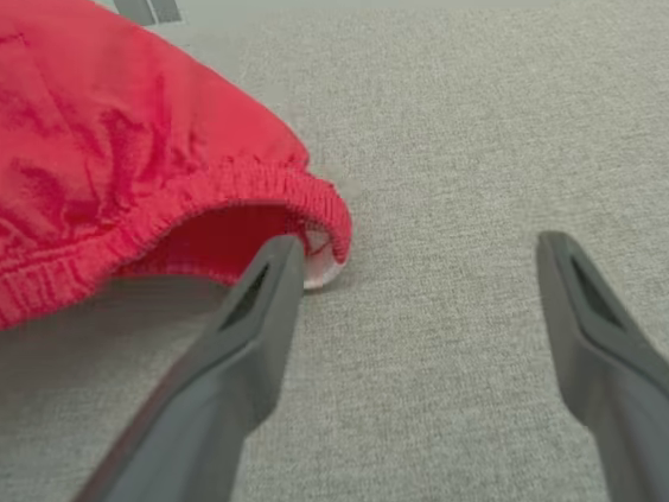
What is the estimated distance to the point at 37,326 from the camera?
0.23 m

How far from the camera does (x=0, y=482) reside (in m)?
0.19

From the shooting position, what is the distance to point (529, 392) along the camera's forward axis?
17.5cm

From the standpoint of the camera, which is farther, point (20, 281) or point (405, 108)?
point (405, 108)

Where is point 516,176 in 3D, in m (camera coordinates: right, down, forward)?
(0.076, -0.031, 0.237)

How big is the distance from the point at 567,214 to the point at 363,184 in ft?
0.28

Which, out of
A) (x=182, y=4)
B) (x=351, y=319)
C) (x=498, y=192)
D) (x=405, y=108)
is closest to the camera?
(x=351, y=319)

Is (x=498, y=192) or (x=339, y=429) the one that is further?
(x=498, y=192)

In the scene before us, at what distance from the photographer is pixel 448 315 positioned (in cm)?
19.7

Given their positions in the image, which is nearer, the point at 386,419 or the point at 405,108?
the point at 386,419

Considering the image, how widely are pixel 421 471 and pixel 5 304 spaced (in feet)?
0.41

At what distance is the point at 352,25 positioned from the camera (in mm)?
375

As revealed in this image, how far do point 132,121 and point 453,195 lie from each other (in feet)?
0.40

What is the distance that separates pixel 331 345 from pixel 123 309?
80mm

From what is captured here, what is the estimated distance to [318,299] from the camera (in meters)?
0.21

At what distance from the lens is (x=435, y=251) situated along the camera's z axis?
216 mm

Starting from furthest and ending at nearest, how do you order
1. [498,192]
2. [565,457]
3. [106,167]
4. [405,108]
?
[405,108] → [498,192] → [106,167] → [565,457]

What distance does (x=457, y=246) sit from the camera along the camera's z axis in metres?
0.22

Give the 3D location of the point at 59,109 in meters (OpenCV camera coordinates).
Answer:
(-0.082, -0.042, 0.180)

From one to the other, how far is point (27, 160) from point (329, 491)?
128 mm

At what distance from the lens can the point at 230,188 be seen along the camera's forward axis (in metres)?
0.18

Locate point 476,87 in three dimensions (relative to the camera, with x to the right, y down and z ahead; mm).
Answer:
(72, -84, 289)

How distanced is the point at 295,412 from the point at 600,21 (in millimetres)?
291
